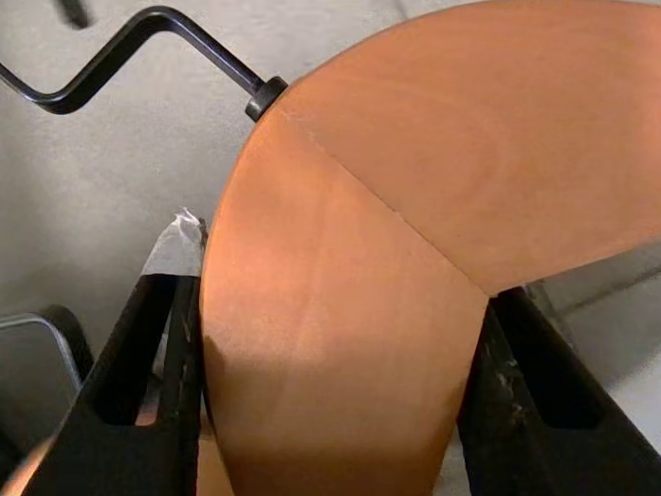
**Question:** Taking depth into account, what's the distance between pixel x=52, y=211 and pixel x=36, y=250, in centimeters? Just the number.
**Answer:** 3.9

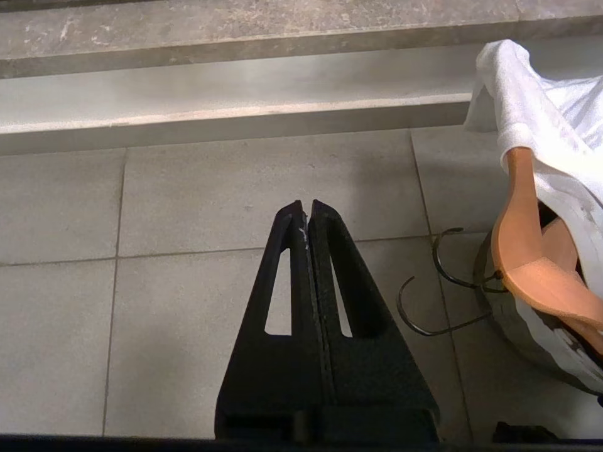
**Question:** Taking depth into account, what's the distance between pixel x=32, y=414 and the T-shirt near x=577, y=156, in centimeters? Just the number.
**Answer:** 82.9

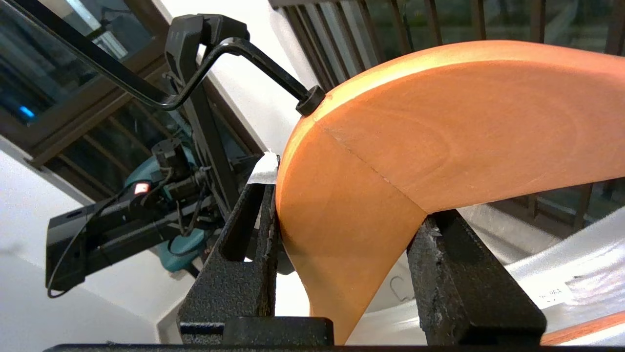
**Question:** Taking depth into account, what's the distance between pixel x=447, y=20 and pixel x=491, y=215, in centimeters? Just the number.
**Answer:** 70.5

